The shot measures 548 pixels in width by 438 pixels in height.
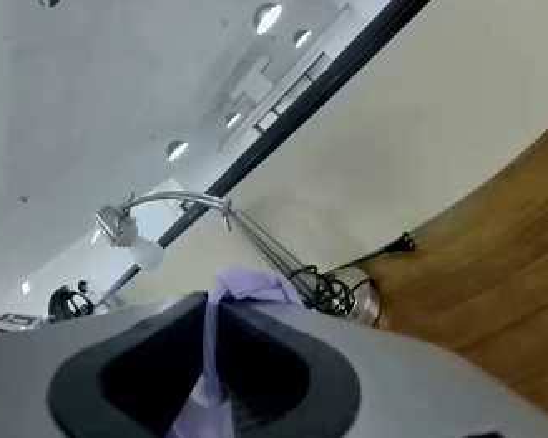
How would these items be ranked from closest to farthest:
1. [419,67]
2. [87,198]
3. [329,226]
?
[419,67], [329,226], [87,198]

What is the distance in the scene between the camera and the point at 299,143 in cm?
39.2

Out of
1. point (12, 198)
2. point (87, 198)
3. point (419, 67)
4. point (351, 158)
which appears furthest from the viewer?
point (87, 198)

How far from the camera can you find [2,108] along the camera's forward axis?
1.613 meters

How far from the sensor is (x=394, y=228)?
0.418 metres

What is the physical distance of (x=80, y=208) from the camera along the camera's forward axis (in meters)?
4.066

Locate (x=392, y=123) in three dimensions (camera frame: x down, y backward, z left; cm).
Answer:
(-12.8, -33.7, -17.4)

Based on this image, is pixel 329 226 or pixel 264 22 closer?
pixel 329 226

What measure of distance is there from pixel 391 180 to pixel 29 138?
13.149ft

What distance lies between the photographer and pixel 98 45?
2078mm

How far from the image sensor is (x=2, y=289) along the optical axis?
292.9 cm

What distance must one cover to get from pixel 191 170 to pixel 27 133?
4267mm

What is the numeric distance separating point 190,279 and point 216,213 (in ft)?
0.862

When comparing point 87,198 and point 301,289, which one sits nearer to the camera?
point 301,289

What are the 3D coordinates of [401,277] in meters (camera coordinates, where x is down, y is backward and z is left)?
(0.087, -0.362, -0.183)

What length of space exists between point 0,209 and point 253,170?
4426 mm

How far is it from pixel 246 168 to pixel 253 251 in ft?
0.606

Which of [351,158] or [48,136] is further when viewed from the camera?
[48,136]

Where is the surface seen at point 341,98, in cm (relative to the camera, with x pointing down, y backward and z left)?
(-16.8, -33.8, -10.3)

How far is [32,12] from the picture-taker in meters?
1.129

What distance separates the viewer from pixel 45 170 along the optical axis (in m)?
2.825

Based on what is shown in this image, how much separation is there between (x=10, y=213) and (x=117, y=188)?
2.268 meters

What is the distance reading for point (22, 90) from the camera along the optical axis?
168.2cm
